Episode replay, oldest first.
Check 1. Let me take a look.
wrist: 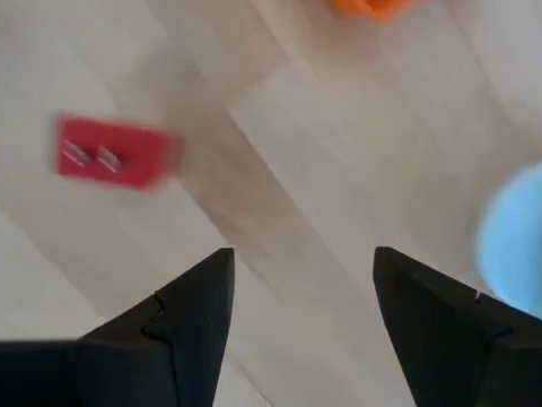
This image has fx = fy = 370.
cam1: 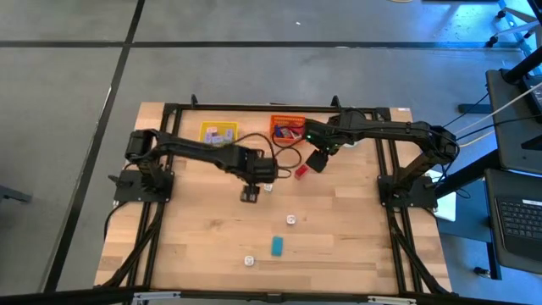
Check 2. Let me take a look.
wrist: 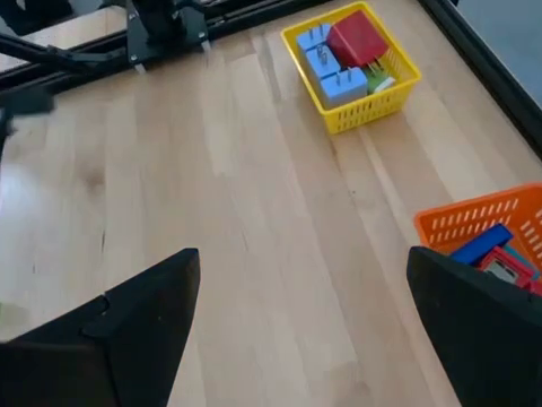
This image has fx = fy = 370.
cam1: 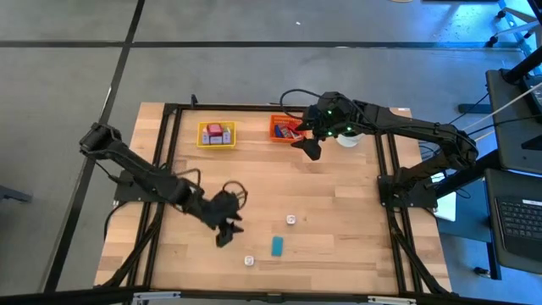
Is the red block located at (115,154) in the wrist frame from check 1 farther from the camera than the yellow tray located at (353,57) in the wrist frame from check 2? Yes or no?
no

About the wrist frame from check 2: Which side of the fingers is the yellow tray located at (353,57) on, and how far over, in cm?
7.6 to the right

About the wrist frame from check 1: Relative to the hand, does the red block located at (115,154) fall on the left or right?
left

